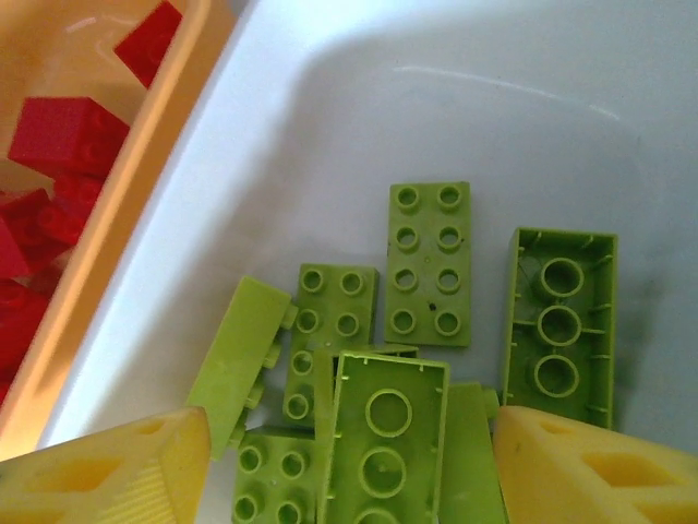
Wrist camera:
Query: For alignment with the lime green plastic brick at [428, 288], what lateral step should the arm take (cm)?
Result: 2.9 centimetres right
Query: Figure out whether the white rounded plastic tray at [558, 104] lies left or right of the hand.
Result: right
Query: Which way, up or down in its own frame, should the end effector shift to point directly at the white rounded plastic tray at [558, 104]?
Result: up
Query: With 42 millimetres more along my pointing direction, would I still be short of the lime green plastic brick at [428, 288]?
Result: yes
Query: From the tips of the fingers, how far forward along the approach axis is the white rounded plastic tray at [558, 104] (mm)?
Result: about 113 millimetres
